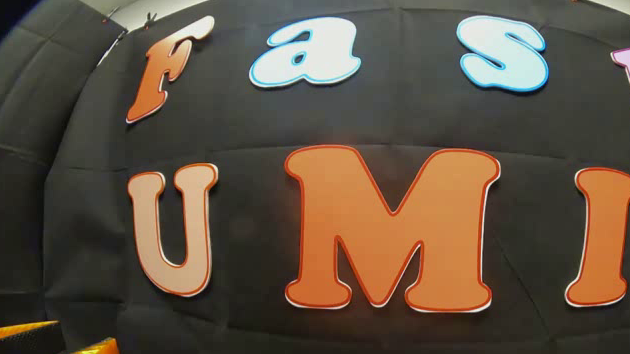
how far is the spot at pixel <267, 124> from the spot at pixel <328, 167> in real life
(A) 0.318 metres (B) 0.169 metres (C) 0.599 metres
B
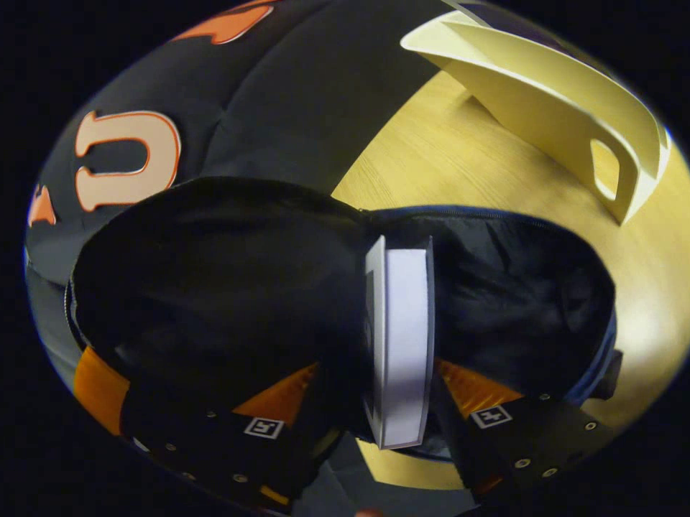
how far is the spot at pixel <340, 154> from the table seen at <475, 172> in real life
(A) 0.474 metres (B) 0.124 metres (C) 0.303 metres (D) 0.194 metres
C
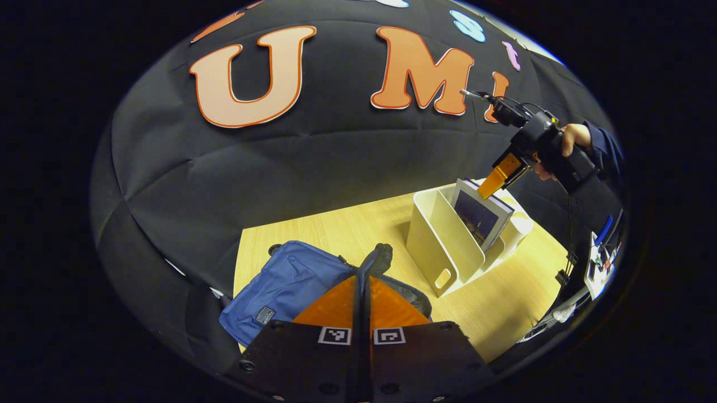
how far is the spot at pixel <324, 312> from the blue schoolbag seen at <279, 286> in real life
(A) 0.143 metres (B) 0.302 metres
B
